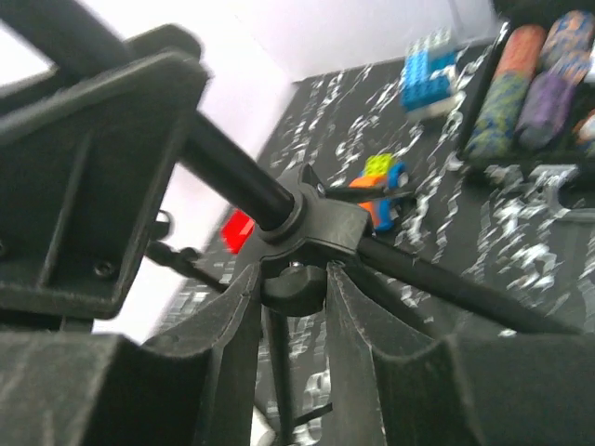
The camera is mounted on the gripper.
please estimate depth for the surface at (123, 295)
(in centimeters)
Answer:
11.9 centimeters
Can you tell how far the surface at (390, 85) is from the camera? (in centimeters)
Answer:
59.9 centimeters
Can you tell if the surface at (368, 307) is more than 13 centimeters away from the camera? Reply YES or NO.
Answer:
NO
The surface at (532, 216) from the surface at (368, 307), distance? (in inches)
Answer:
13.0 inches
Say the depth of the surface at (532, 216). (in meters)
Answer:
0.352 meters
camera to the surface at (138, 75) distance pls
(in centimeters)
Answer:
9.5 centimeters
